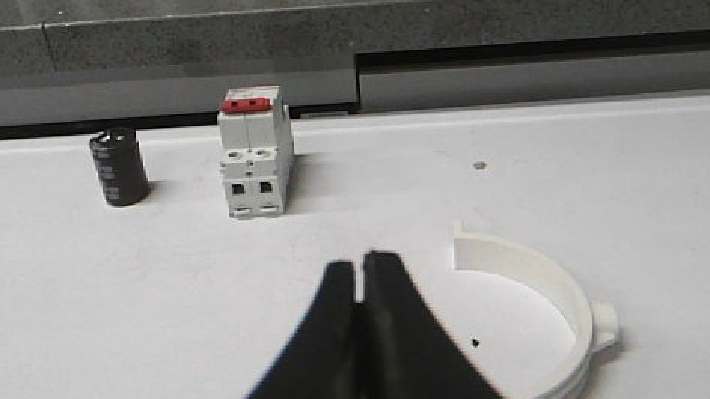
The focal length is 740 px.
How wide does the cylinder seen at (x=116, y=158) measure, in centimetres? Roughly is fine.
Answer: 3
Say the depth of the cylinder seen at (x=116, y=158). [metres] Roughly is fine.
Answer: 0.49
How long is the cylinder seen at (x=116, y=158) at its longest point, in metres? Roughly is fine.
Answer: 0.05
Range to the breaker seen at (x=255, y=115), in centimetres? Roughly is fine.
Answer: 46
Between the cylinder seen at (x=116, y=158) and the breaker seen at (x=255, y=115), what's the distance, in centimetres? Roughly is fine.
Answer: 10
